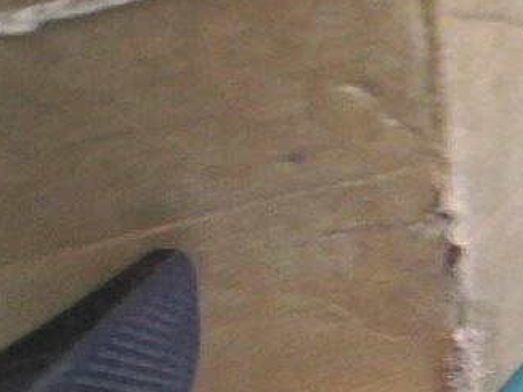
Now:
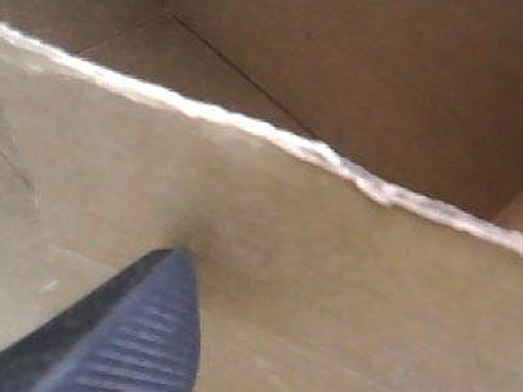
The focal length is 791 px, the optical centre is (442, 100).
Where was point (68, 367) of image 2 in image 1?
on the gripper
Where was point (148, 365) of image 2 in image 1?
on the gripper
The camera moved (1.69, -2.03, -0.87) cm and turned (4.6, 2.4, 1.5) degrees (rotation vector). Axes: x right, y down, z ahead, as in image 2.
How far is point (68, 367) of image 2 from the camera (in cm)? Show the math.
In image 1: it moves with the camera, so can't triangulate
Estimated depth ≈ 8.5 cm
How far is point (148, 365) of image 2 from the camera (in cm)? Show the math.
In image 1: it moves with the camera, so can't triangulate
Estimated depth ≈ 10.3 cm
